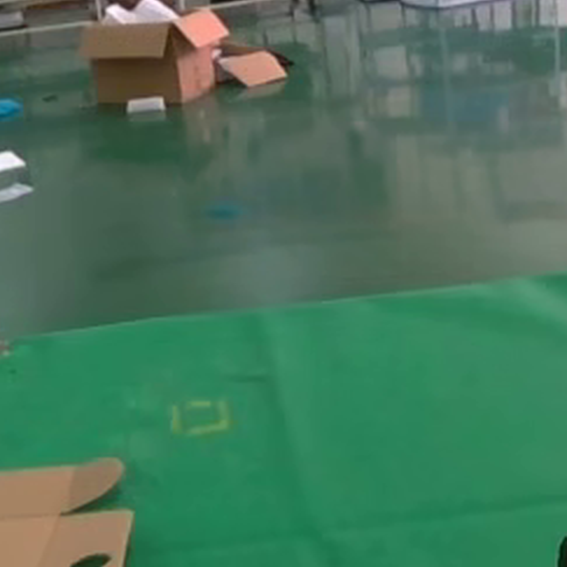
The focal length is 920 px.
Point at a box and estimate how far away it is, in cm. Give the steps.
Position in the image: (138, 59)
Edge pixels: (91, 70), (212, 54)
Size in pixels = sqrt((212 - 91)**2 + (70 - 54)**2) = 122 px
Physical size ~ 58.8 cm
Distance from the camera = focal length * physical size / size in pixels = 920 * 58.8 / 122 = 443.4 cm
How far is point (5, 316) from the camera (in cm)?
272.3
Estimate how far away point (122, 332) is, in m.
0.757
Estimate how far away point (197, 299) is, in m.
2.696
